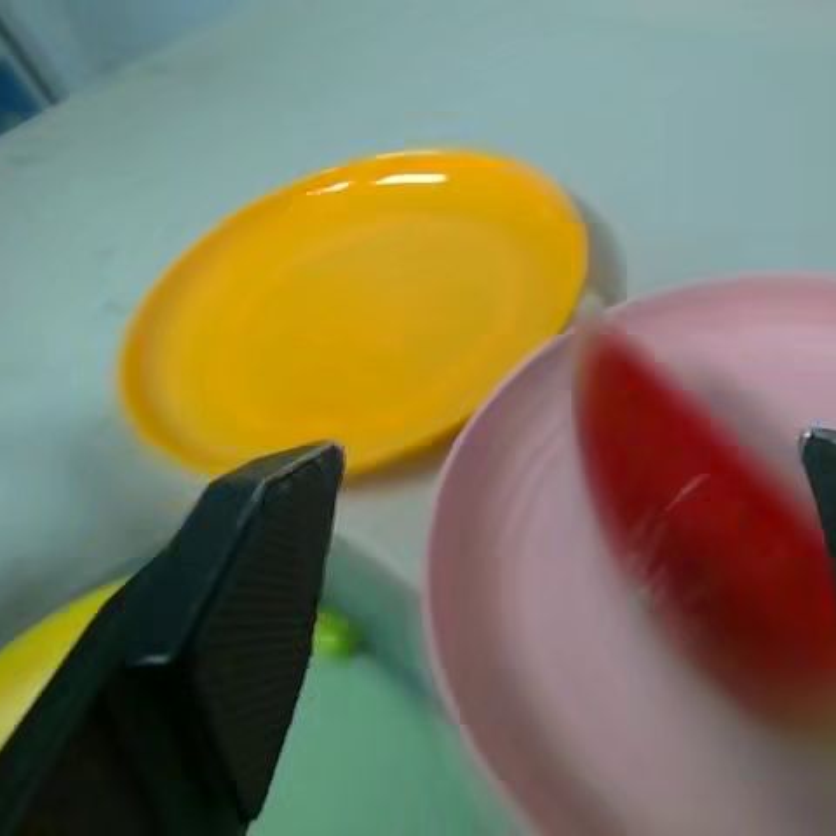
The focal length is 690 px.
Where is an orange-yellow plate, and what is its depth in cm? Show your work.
Location: (246, 349)
Edge pixels: (136, 425), (573, 207)
Span in the image = √((573 − 136)² + (425 − 207)²) = 488 px
Actual span ≈ 20.1 cm
Depth = focal length × actual span ÷ span in the image = 690 × 20.1 ÷ 488 = 28.4 cm
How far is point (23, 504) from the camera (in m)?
0.28
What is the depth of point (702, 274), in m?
0.28
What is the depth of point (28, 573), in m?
0.26
